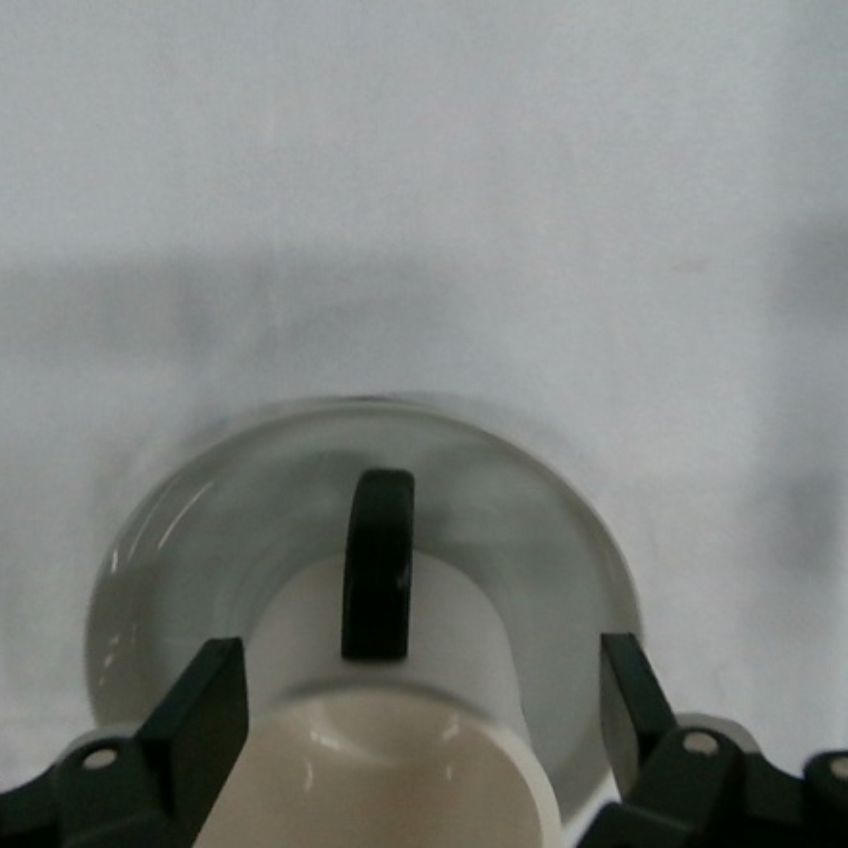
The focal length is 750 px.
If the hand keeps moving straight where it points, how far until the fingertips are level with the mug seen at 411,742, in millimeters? About 39 millimeters, forward only.
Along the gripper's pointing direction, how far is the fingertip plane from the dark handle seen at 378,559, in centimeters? 2.4 centimeters from the fingertips.
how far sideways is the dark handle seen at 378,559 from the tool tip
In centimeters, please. Approximately 1.2 centimeters left.
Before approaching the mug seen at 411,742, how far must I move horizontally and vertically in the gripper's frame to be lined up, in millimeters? You'd move 6 millimeters left and 44 millimeters down.
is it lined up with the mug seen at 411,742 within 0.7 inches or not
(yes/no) no
